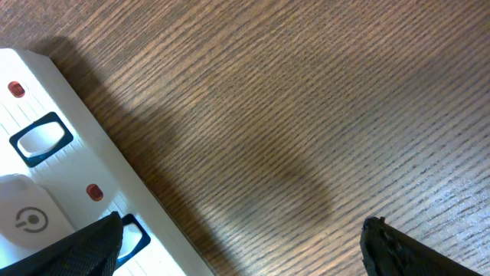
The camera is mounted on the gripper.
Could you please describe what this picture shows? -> A white strip with rocker switches and small reddish lights, which looks like a power strip, lies on a brown wood-grained surface, with two dark gripper fingers at the bottom edge.
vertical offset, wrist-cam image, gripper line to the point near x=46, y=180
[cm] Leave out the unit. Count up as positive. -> 1.3
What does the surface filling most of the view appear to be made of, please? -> Wood, or a wood-look material
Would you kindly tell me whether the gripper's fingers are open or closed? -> The gripper's fingers are open, with a wide gap between them.
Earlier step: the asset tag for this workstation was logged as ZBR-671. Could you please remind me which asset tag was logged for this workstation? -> ZBR-671
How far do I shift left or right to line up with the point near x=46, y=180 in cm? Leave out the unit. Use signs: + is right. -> -8.0
